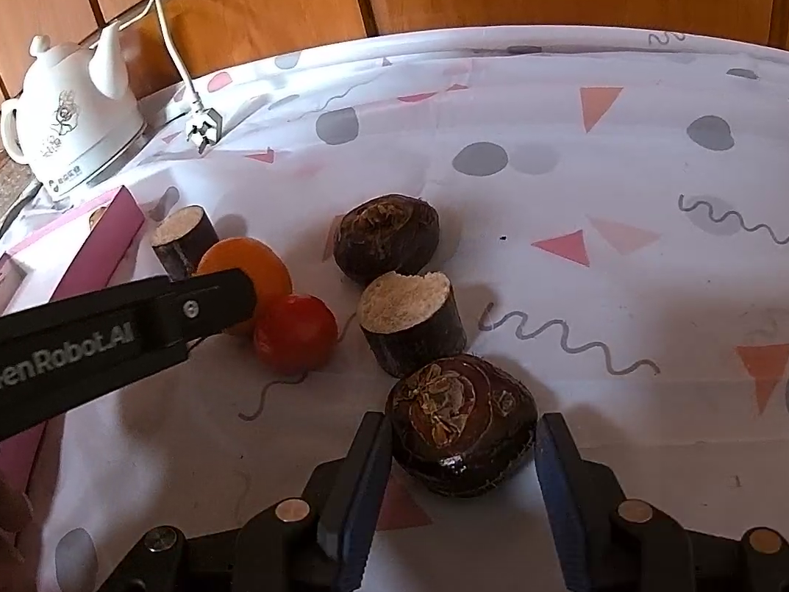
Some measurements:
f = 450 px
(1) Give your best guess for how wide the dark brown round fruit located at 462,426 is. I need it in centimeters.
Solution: around 4.1 centimeters
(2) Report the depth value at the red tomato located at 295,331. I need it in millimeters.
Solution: around 150 millimeters
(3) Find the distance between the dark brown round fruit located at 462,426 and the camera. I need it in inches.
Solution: around 4.6 inches
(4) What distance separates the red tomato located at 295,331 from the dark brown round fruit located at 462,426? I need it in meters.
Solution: around 0.070 meters
